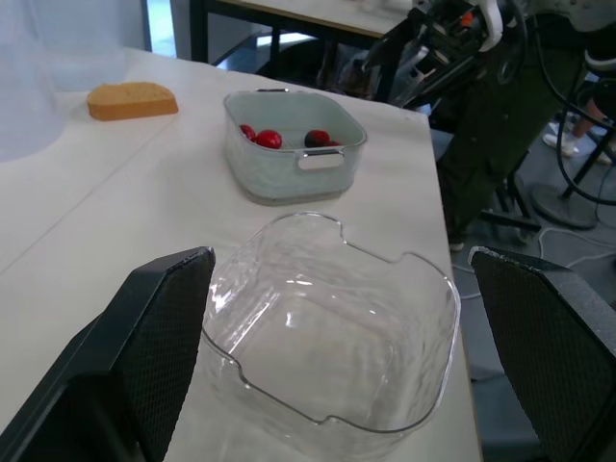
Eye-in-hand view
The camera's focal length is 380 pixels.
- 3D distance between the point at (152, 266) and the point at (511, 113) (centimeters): 102
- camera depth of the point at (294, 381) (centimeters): 27
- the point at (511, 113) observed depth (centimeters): 90
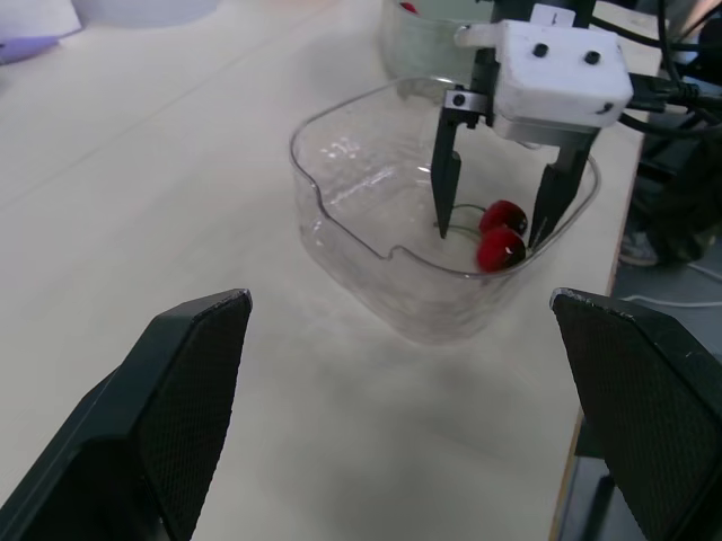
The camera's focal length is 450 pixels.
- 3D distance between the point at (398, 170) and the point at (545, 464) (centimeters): 23
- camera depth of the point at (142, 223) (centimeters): 30
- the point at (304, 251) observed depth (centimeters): 29
